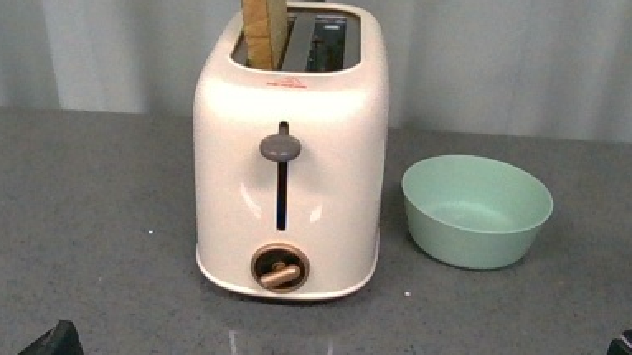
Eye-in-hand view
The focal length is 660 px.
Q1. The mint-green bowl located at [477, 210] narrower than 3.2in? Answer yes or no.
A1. No.

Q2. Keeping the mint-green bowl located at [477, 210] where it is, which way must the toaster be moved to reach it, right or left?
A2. right

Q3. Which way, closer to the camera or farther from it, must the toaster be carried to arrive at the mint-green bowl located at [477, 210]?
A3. farther

